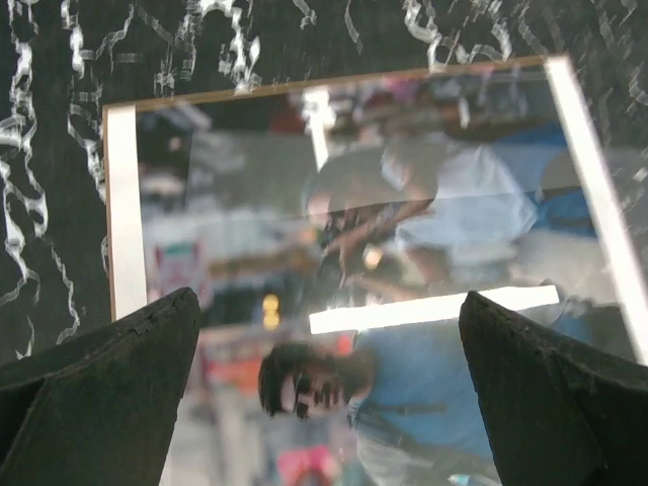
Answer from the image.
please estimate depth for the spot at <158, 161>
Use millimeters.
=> 265
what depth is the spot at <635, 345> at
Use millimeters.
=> 240
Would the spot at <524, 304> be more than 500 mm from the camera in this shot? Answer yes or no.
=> No
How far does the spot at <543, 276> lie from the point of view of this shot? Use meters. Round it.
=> 0.25
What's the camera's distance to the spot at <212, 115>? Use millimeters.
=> 275
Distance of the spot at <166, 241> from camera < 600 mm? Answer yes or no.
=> Yes
